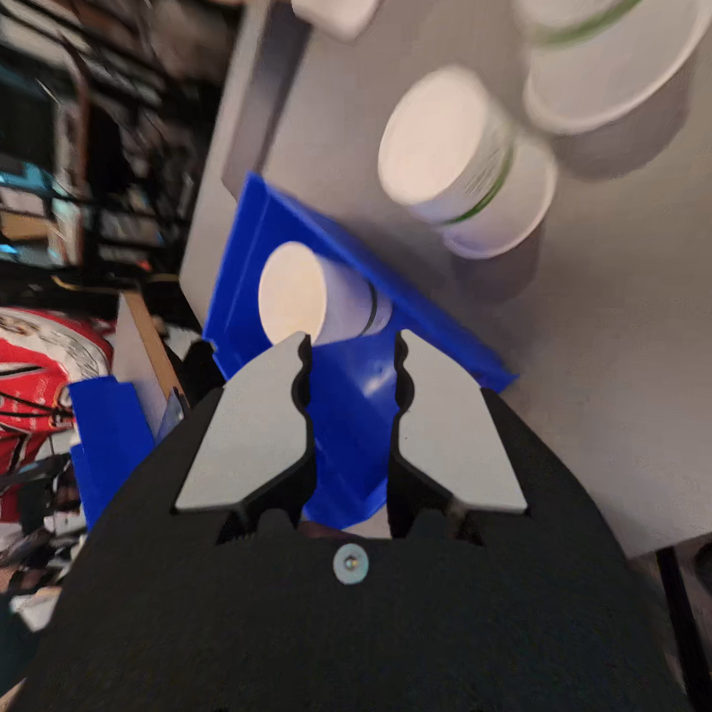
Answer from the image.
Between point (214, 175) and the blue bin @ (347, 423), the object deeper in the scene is point (214, 175).
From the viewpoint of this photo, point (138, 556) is 5.3 centimeters away.
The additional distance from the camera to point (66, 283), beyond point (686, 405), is 87.1 centimeters.
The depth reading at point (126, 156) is 233.0 centimeters.
